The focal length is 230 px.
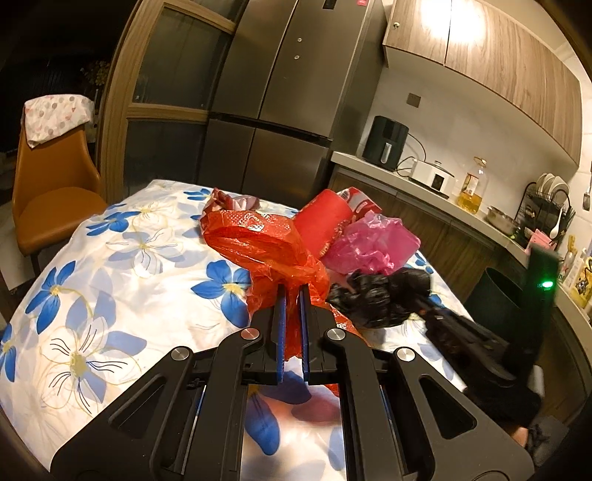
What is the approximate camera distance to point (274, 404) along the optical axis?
0.460 feet

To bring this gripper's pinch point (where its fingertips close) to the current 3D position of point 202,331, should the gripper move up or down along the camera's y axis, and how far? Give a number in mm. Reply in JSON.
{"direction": "down", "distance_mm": 54}

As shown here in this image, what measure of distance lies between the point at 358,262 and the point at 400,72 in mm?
1599

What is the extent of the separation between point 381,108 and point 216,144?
110.9cm

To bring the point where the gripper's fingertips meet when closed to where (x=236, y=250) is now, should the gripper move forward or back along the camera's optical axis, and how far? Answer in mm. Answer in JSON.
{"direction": "back", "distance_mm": 27}

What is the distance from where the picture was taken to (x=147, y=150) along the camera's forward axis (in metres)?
0.918

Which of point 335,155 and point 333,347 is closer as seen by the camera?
point 333,347

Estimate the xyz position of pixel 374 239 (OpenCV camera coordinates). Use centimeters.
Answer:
(10.2, 0.5, 27.0)

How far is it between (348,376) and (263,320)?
1.75 inches

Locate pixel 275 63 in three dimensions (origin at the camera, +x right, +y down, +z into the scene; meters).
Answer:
(-0.087, -0.810, 0.836)

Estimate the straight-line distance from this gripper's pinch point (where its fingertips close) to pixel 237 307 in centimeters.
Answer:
12.0

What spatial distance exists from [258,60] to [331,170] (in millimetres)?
684

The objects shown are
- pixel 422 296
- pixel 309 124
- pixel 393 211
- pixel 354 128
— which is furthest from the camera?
pixel 354 128

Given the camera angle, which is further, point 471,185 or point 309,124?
point 471,185

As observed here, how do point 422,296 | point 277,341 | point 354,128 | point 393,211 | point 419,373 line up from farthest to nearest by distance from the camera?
1. point 354,128
2. point 393,211
3. point 422,296
4. point 277,341
5. point 419,373

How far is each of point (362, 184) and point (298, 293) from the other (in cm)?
97.0

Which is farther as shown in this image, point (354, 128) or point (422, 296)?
point (354, 128)

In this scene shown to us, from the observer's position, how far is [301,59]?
780 mm

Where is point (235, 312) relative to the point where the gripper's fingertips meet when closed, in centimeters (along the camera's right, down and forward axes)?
(-6.0, 4.4, 8.8)

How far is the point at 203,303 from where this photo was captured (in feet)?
0.704

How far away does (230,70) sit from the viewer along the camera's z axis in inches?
37.09

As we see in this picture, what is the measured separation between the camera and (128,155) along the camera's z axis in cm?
82.6

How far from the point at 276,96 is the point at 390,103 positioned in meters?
0.872

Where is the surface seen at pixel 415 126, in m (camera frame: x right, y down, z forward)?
(0.822, -0.735, 1.226)

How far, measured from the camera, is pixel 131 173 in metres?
0.891

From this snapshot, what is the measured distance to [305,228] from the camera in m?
0.267

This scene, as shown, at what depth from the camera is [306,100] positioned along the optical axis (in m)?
0.842
